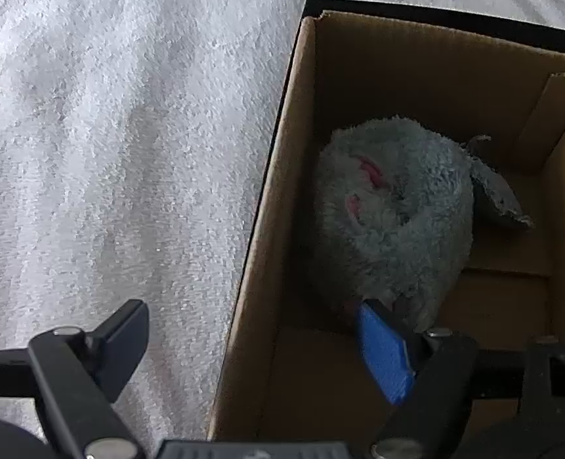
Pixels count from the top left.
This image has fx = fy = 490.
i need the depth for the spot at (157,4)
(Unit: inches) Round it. about 15 inches
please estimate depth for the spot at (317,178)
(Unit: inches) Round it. about 8 inches
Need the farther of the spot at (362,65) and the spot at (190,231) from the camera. the spot at (190,231)
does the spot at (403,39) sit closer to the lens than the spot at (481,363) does no
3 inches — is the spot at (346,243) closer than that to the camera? no
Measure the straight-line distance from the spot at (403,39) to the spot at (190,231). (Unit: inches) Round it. about 6 inches
